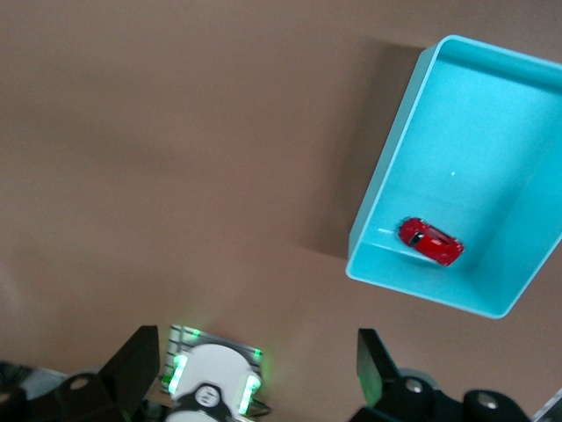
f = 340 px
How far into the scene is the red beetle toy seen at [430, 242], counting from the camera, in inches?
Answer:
19.5 inches
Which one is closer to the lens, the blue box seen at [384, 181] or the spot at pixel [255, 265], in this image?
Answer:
the blue box seen at [384, 181]
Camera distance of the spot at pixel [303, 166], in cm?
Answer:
48.9 centimetres
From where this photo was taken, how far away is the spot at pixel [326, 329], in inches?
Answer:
24.1 inches
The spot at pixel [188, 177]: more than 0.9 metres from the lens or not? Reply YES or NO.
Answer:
NO
